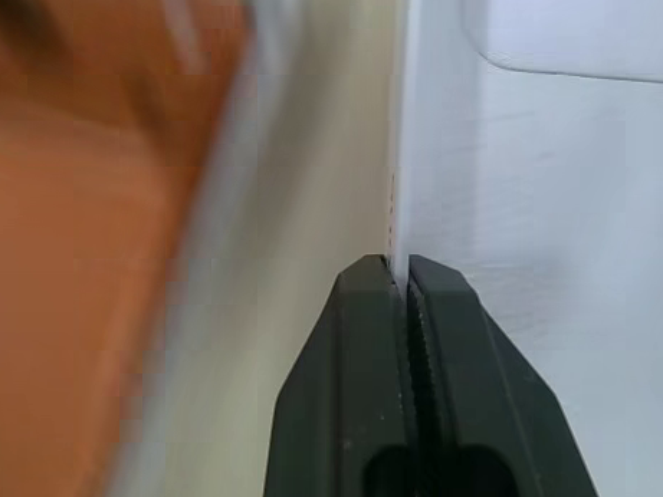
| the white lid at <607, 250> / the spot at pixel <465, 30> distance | 2 in |
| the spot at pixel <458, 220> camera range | 4 in |
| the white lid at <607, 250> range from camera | 4 in |
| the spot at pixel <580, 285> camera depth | 4 in |
